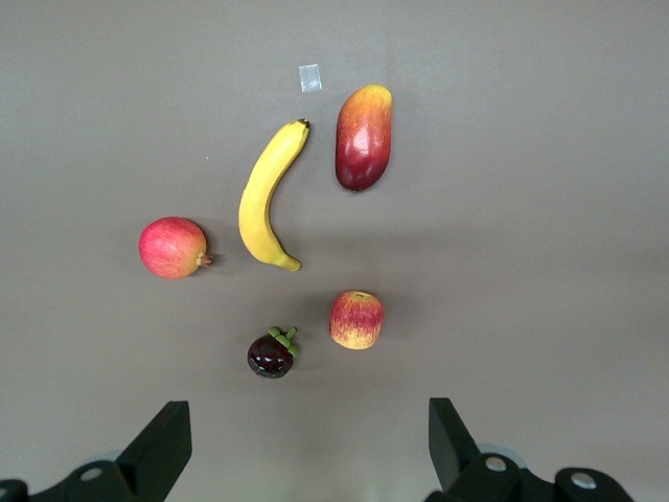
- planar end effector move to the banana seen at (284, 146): 5.2cm left, 16.1cm up
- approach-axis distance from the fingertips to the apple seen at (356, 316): 33.1cm
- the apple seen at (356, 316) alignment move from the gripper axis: 3.3cm right, 4.1cm down
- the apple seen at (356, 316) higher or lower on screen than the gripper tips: higher
